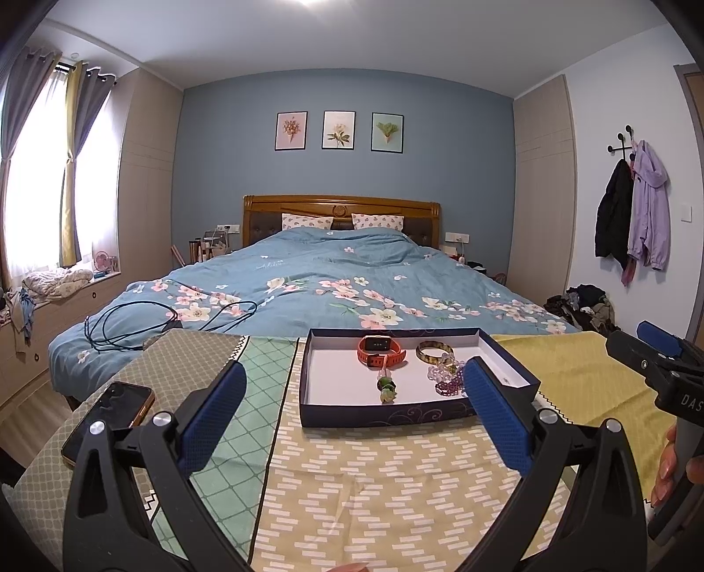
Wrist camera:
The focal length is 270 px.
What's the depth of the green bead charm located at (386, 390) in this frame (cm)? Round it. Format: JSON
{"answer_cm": 31}
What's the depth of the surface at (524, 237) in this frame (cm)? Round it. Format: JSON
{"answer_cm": 227}
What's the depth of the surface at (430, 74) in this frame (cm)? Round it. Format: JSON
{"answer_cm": 204}
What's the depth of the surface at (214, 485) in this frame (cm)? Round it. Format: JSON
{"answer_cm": 16}
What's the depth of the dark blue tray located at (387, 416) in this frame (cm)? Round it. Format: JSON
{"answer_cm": 26}
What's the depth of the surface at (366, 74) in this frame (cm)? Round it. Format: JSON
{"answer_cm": 208}
